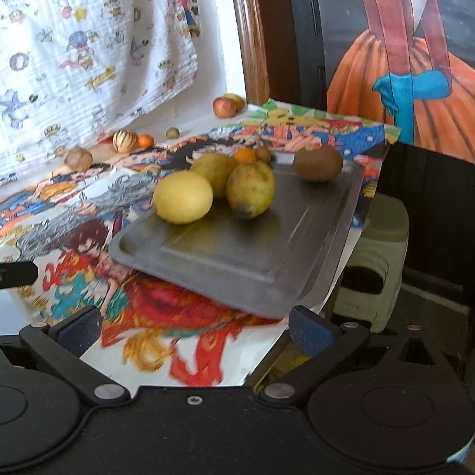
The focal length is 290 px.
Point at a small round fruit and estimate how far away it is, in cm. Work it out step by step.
Pixel: (184, 195)
Edges: (152, 205), (212, 190)
Size in the image = sqrt((212 - 152)**2 + (205 - 190)**2) = 62 px
Physical size ~ 6.1 cm
Depth = focal length * physical size / size in the image = 290 * 6.1 / 62 = 28.5 cm
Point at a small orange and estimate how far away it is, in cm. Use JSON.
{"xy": [248, 153], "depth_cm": 39.0}
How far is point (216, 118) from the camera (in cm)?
70.8
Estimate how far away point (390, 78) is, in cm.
60.7
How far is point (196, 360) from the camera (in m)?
0.145
